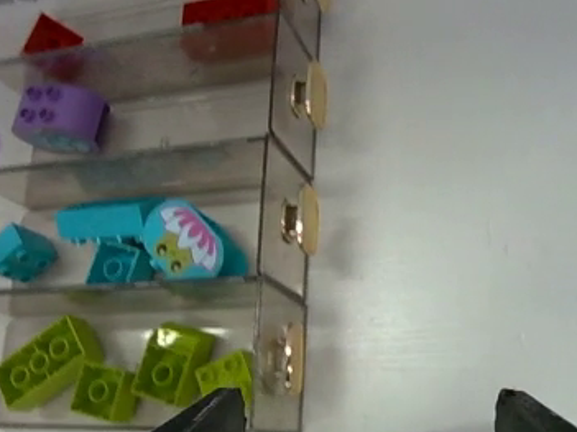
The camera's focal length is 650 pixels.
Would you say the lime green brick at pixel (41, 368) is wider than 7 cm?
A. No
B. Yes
A
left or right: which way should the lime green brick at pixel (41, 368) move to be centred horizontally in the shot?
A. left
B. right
B
